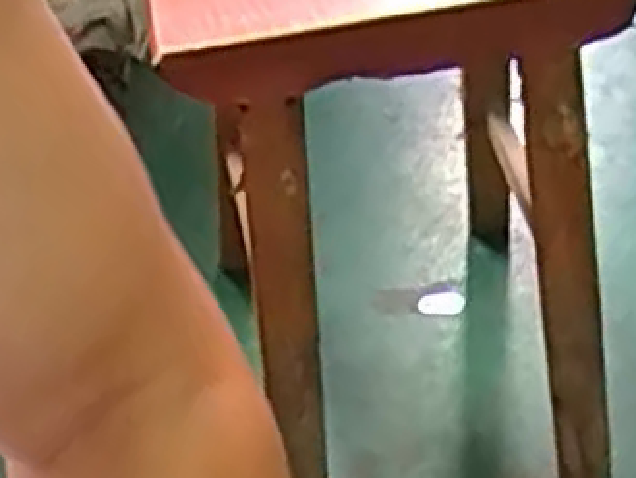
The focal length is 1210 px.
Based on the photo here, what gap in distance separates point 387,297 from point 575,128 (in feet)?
1.516

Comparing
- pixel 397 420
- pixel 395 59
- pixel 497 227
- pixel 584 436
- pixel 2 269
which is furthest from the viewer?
pixel 497 227

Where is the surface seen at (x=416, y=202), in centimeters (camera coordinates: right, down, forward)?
(12.4, -4.6, 152.4)

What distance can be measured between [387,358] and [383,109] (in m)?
0.477

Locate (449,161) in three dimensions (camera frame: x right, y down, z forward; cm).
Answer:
(17.2, -10.1, 157.6)

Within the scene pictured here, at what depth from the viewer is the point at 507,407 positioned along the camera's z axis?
1263 millimetres

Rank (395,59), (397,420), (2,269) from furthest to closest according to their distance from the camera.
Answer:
(397,420), (395,59), (2,269)

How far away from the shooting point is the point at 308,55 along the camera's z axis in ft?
2.963

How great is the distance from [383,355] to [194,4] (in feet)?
1.791

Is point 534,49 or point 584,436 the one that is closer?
point 534,49

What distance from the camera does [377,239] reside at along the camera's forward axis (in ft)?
4.851

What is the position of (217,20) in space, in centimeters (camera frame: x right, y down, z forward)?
(-7.4, -16.1, 89.3)

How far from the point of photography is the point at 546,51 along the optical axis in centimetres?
95.5

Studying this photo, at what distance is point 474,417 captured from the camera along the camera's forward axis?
1.272 metres

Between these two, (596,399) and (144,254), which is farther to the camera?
(596,399)

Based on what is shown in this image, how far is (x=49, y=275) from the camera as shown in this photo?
0.316 meters

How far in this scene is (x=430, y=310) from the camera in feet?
4.441

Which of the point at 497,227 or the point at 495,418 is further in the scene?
the point at 497,227

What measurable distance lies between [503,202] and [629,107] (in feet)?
0.983

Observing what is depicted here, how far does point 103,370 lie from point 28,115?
8.3 cm

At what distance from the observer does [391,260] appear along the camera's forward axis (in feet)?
4.672

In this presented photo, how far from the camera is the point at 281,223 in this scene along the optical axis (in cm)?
97.9

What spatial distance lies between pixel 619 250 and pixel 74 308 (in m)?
1.160
